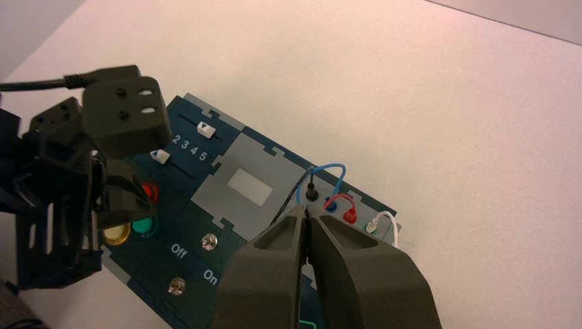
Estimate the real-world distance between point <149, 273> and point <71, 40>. Around 541 millimeters.
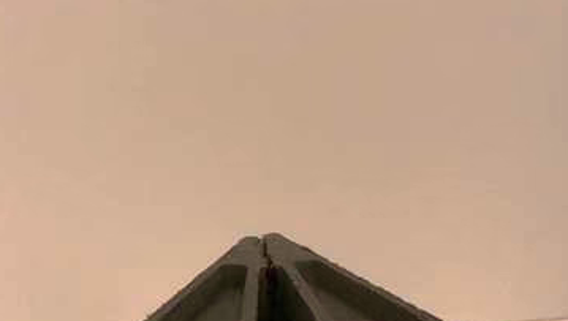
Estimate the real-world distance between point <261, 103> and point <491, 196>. Around 257 millimeters.
